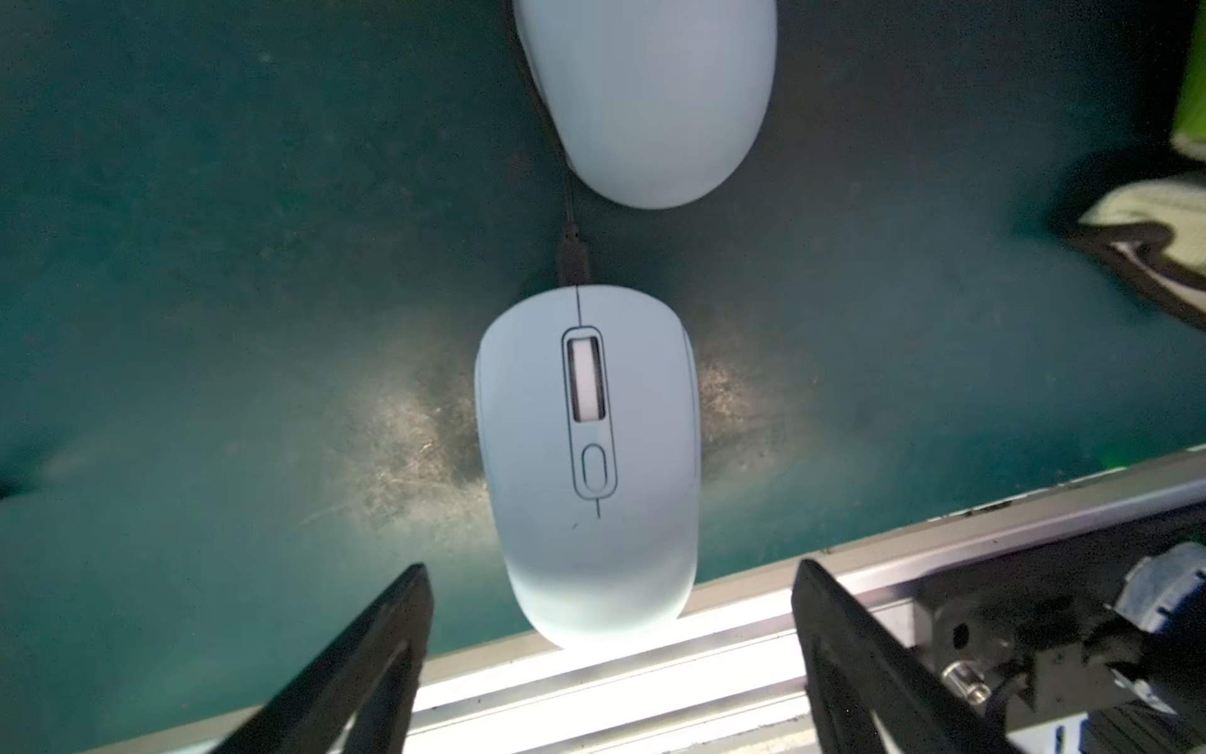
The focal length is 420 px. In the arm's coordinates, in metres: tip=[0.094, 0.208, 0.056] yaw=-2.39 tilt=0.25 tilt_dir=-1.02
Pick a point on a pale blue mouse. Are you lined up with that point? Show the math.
Pale blue mouse: at (586, 458)
Spot straight below the gripper: (622, 573)
Error right in the image ≈ -0.008 m
Error up in the image ≈ 0.027 m
Image right, in the arm's axes = (cos(yaw), sin(yaw)) = (cos(-2.39), sin(-2.39)) = (-0.731, -0.683)
Image up, in the arm's axes = (-sin(yaw), cos(yaw)) = (0.683, -0.731)
Move = error right * image right + error up * image up = -0.008 * (-0.731, -0.683) + 0.027 * (0.683, -0.731) = (0.024, -0.014) m
Goal = tip + move = (0.094, 0.208) + (0.024, -0.014) = (0.118, 0.194) m
Length of the move = sqrt(0.024^2 + (-0.014)^2) = 0.028 m
Lined up (within 0.02 m)? 0.028 >= 0.02, so no
